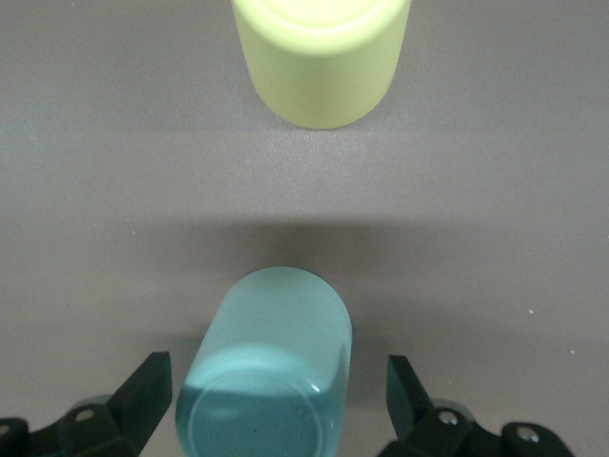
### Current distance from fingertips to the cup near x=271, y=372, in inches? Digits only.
1.9

